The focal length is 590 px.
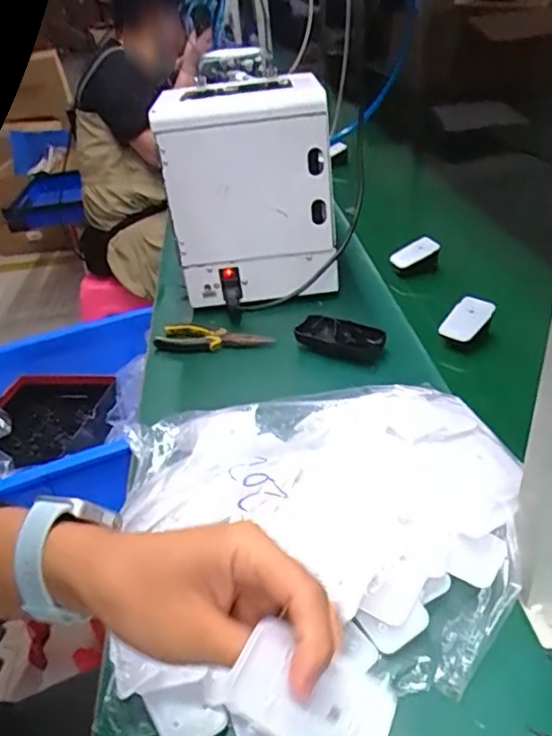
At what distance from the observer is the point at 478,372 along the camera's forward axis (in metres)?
0.718

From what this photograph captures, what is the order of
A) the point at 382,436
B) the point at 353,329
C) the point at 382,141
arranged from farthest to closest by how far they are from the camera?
1. the point at 382,141
2. the point at 353,329
3. the point at 382,436

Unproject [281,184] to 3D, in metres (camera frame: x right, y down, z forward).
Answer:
(0.008, -0.240, 0.775)

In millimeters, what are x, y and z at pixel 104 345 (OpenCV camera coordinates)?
(-335, -45, 1154)

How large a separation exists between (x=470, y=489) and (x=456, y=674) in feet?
0.431

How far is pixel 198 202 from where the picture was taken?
0.791 metres

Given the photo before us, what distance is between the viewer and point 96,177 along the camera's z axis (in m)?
1.545

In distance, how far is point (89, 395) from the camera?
1.066 metres

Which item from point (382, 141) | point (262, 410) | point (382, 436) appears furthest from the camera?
point (382, 141)

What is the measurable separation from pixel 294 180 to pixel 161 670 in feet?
1.948

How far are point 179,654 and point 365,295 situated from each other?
66.6cm

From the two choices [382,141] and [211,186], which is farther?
[382,141]

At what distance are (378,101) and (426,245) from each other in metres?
1.456

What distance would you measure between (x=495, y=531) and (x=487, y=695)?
4.52 inches

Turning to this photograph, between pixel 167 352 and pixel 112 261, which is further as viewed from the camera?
pixel 112 261

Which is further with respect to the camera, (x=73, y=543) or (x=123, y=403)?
(x=123, y=403)

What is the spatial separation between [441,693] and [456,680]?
13 millimetres

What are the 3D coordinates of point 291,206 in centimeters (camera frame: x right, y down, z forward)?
(2.1, -21.5, 78.7)

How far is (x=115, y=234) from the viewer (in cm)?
156.6

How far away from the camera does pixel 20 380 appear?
1.055 m

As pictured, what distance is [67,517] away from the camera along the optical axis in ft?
1.079

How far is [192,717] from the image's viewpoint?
0.384 m

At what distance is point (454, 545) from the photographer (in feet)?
1.440
